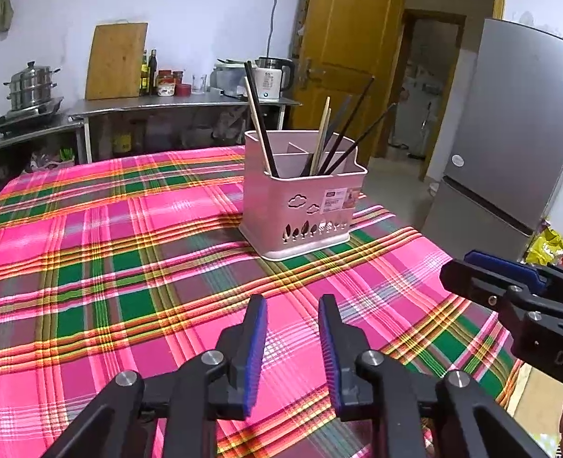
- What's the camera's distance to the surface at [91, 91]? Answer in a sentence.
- The surface at [91, 91] has a depth from the camera of 1194 mm.
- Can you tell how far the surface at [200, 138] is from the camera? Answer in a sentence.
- The depth of the surface at [200, 138] is 1609 mm.
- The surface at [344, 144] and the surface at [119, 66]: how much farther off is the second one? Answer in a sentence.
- From the viewpoint, the surface at [119, 66] is farther than the surface at [344, 144] by approximately 794 mm.
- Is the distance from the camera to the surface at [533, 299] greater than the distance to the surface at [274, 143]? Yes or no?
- no
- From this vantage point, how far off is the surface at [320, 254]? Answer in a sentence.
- The range from the camera to the surface at [320, 254] is 385 mm.
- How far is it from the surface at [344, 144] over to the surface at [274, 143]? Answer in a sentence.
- The vector from the surface at [344, 144] to the surface at [274, 143] has a length of 103 mm.
